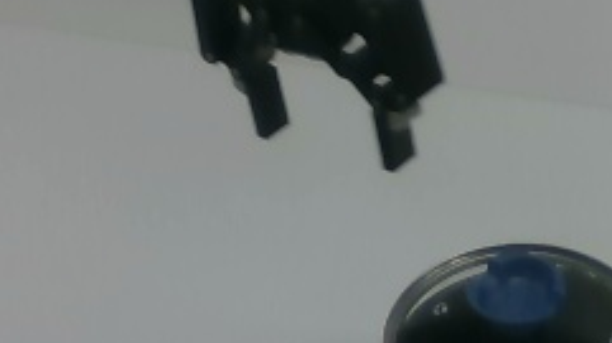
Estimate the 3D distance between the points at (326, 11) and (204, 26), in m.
0.097
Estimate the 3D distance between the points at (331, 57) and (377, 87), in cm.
2.8
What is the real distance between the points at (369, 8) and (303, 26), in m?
0.044
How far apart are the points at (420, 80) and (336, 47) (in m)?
0.045
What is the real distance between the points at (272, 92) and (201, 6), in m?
0.064
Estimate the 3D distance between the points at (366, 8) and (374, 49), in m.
0.041
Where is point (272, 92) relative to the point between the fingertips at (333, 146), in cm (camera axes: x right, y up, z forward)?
-3.4, 3.0, 1.9
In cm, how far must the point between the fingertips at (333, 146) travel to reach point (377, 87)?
7.4
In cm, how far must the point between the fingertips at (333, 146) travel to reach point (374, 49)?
7.6
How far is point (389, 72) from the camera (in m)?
0.757
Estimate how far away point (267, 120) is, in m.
0.856
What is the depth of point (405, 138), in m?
0.789
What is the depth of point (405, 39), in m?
0.751
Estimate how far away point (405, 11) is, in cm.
75.0
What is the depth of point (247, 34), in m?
0.808
